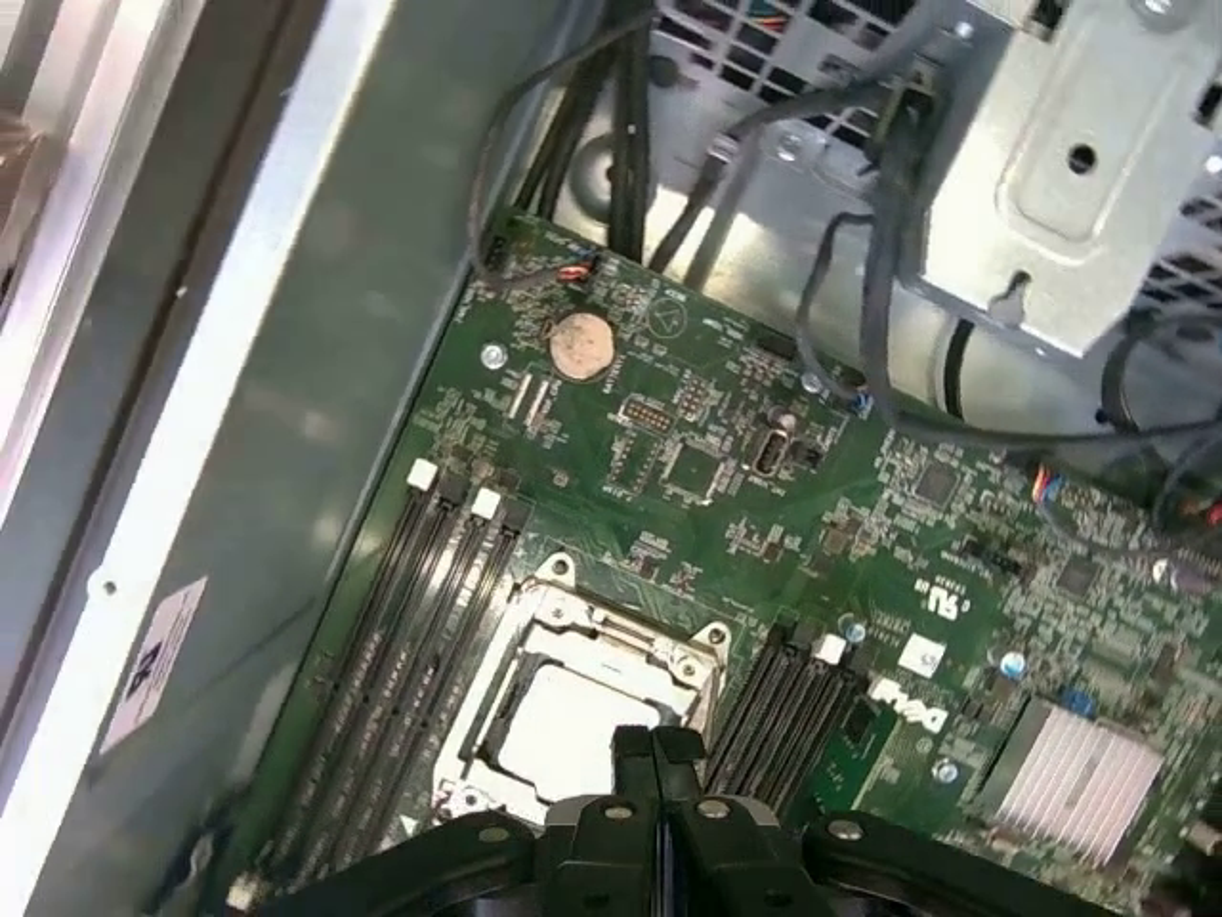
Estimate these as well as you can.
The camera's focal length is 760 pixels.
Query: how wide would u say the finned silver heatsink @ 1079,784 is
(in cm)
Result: about 4.9 centimeters
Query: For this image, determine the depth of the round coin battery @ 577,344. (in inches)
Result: about 9.2 inches
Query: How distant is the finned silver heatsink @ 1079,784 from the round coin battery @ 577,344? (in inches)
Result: about 8.7 inches
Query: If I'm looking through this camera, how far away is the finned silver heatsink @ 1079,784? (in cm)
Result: about 25.1 centimeters
